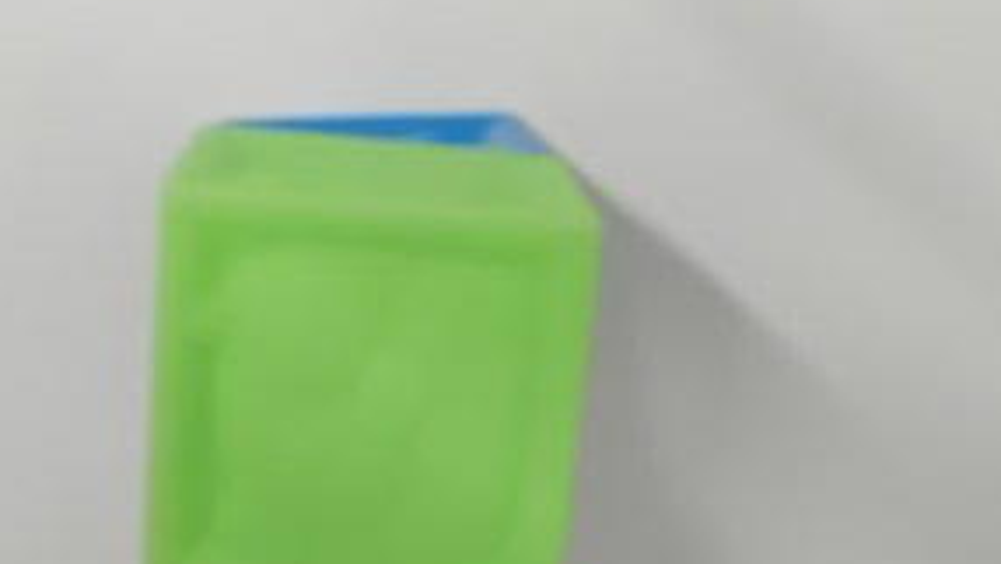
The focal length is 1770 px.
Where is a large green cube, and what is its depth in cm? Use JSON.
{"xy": [372, 278], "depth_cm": 21.3}
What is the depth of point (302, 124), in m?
0.311
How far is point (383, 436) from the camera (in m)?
0.218
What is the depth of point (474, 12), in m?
0.307
